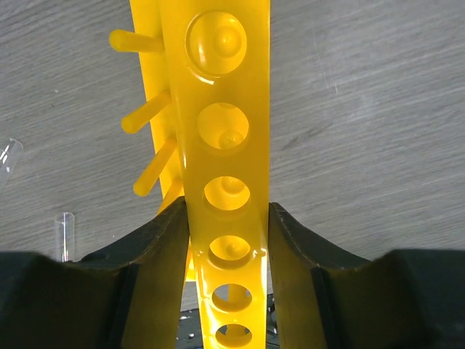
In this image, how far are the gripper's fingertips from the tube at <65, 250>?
19.5 cm.
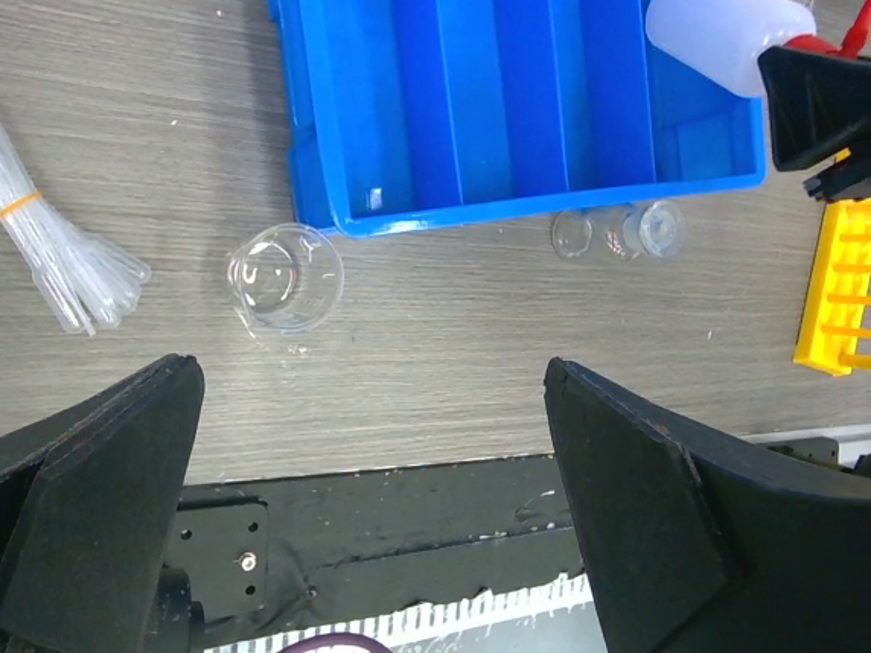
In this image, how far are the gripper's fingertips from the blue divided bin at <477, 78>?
33.5 cm.
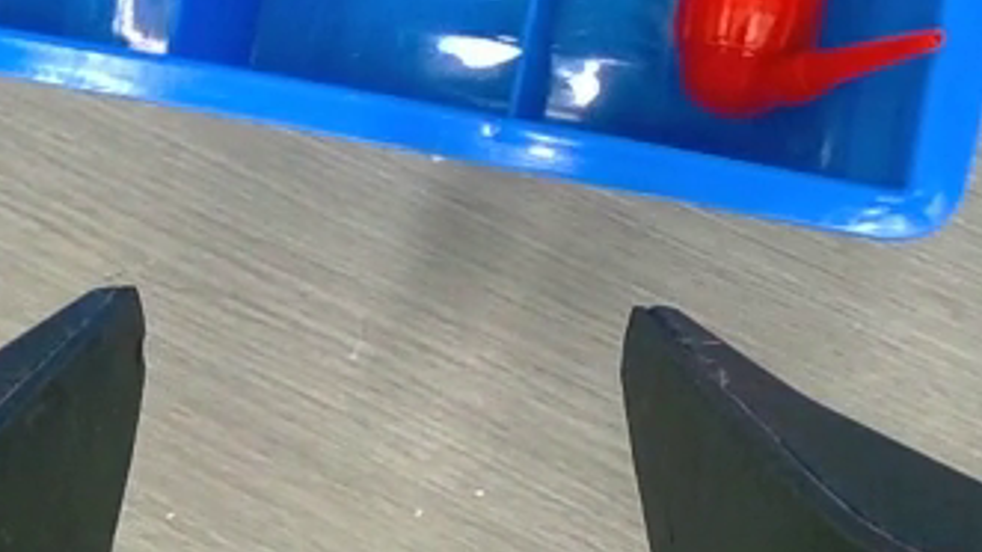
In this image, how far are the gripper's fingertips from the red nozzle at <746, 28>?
15.4 cm.
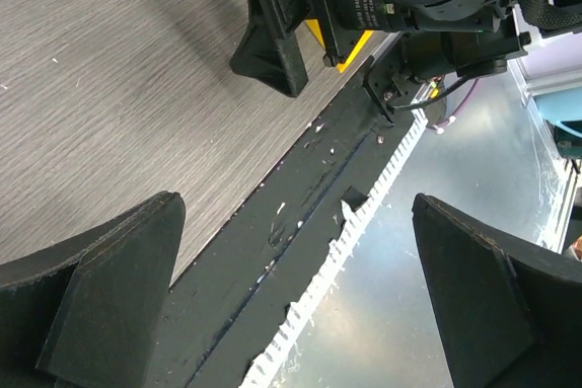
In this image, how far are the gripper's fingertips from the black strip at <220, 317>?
21.9 cm.
